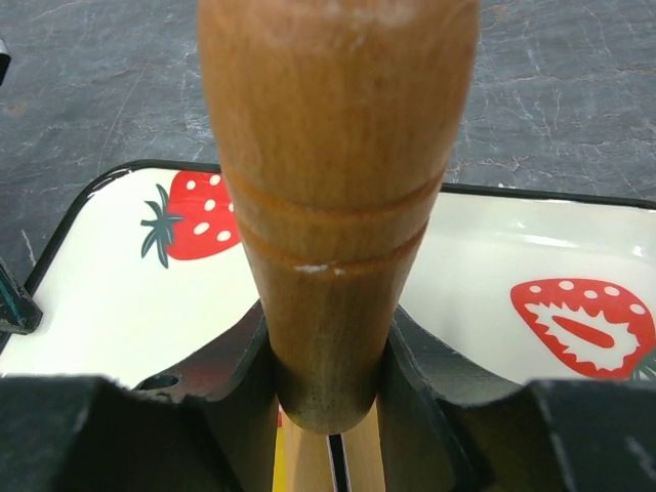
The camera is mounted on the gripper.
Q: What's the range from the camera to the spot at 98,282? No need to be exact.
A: Maybe 258 mm.
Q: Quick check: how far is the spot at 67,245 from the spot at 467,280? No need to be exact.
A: roughly 233 mm
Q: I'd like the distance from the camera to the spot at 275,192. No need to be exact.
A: Approximately 53 mm.
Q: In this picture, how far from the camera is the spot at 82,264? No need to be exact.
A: Depth: 265 mm.
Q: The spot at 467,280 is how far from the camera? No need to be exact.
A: The depth is 214 mm.
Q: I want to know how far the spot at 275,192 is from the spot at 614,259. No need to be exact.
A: It comes to 205 mm.
